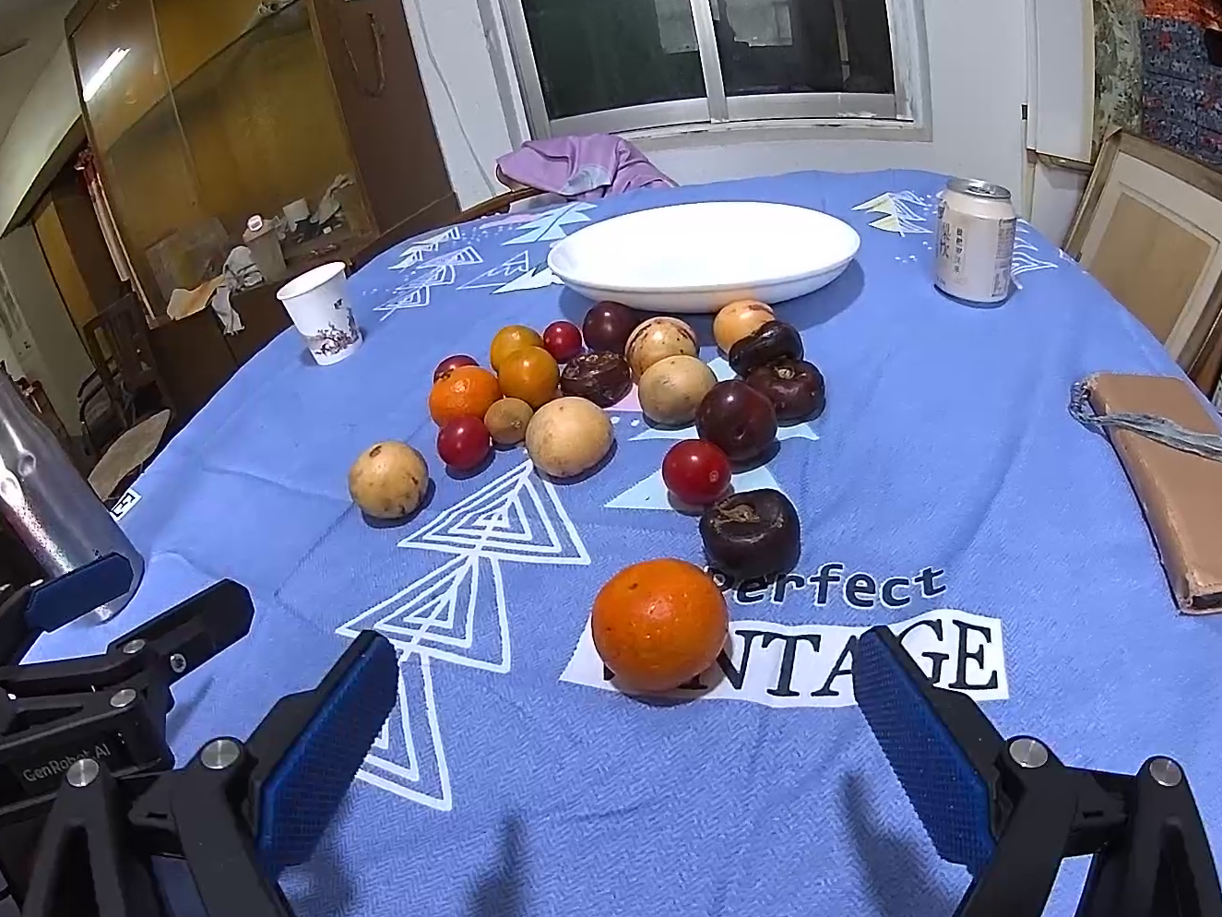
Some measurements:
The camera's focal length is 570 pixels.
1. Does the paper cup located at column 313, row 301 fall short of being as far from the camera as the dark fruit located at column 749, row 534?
no
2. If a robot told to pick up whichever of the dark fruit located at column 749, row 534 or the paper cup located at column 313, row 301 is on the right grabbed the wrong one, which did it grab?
the paper cup
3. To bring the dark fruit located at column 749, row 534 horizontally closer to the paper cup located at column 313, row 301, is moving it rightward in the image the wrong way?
yes
